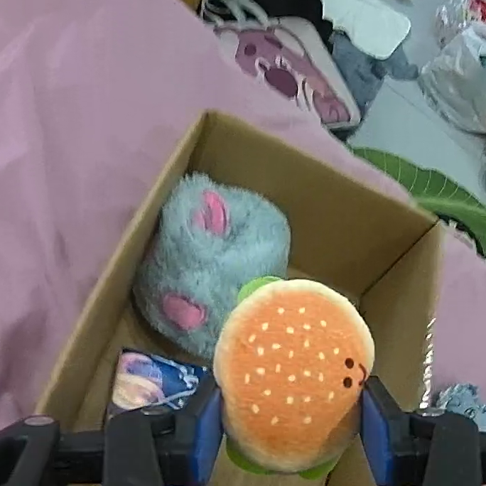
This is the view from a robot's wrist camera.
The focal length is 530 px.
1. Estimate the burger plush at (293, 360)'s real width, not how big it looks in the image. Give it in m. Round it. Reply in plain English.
The estimated width of the burger plush at (293, 360) is 0.04 meters.
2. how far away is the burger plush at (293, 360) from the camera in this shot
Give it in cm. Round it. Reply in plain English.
The range from the camera to the burger plush at (293, 360) is 13 centimeters.
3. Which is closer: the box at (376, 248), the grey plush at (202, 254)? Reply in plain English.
Of the box at (376, 248) and the grey plush at (202, 254), the lower depth value goes to the grey plush.
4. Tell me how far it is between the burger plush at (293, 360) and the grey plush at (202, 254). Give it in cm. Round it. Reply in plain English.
Between the burger plush at (293, 360) and the grey plush at (202, 254), the distance is 12 centimeters.
